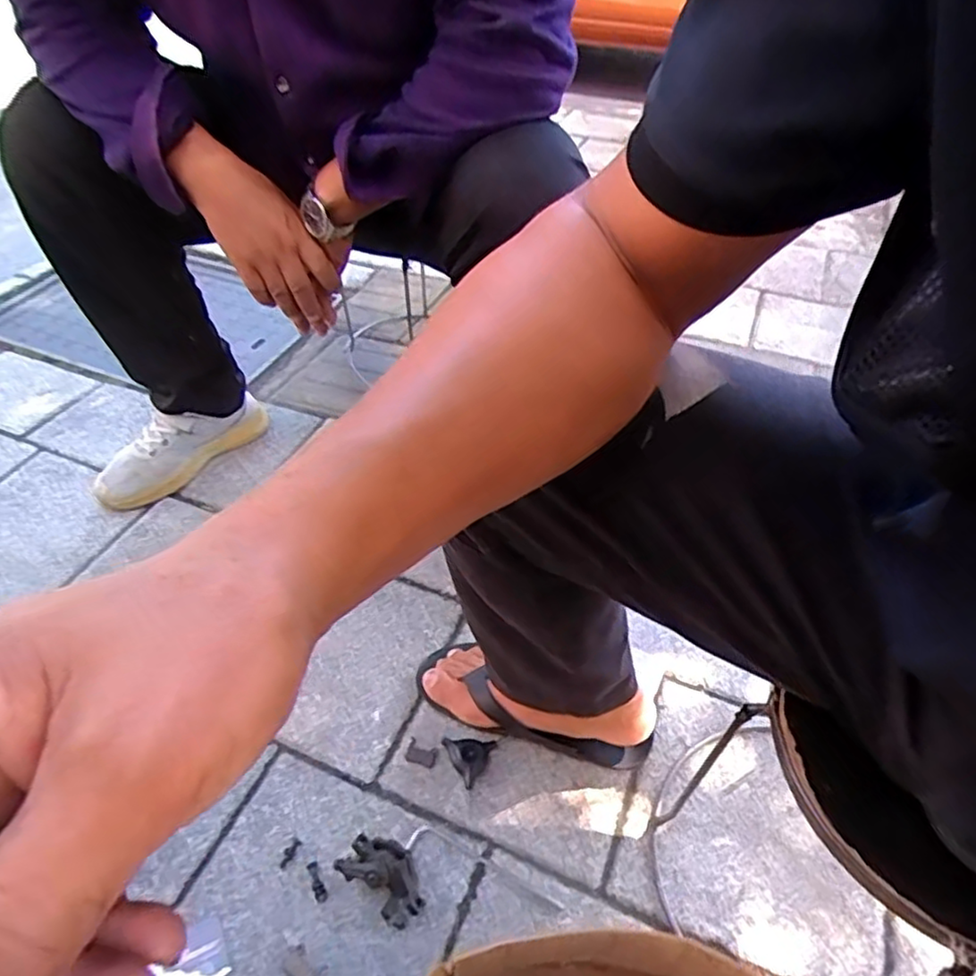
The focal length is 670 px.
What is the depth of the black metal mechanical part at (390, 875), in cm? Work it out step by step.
Opposite edges: (353, 840), (421, 910)
Physical size ≈ 9.2 cm
Apparent size = √((421 - 353)² + (910 - 840)²) = 98 px
Distance = focal length × physical size / apparent size = 670 × 9.2 / 98 = 62.9 cm
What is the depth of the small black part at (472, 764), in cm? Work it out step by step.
Opposite edges: (441, 744), (497, 744)
Physical size ≈ 6.0 cm
Apparent size = 497 - 441 = 56 px
Distance = focal length × physical size / apparent size = 670 × 6.0 / 56 = 71.8 cm
